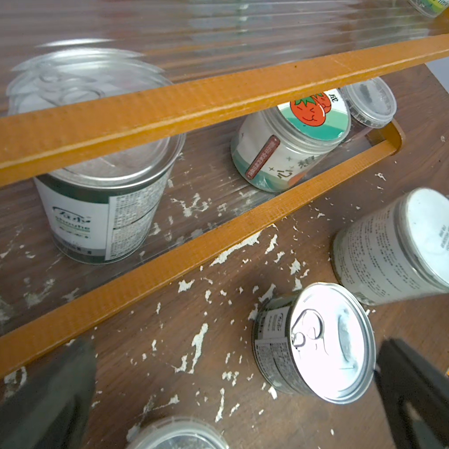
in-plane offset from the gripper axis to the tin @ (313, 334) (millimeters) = right 58, down 97
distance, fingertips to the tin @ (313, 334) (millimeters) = 140
